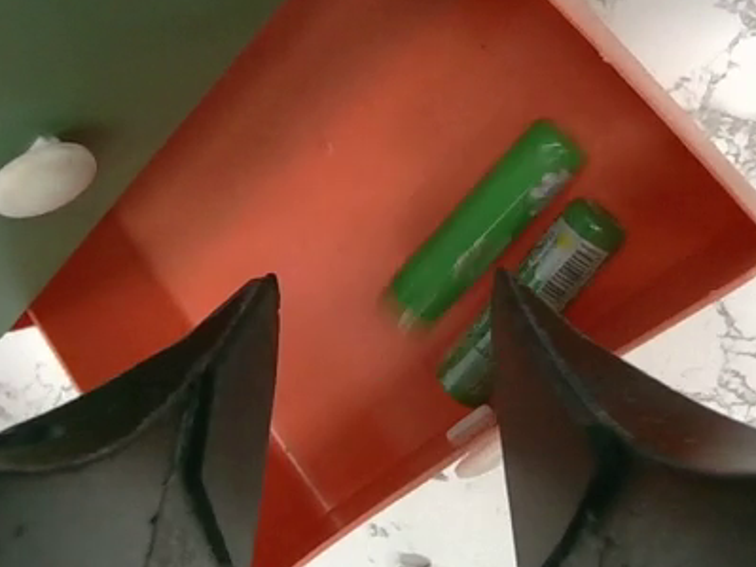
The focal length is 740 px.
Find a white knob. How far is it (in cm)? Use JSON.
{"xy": [40, 175], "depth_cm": 14.8}
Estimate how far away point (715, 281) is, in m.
0.15
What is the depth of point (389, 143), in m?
0.24
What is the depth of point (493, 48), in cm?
21.8
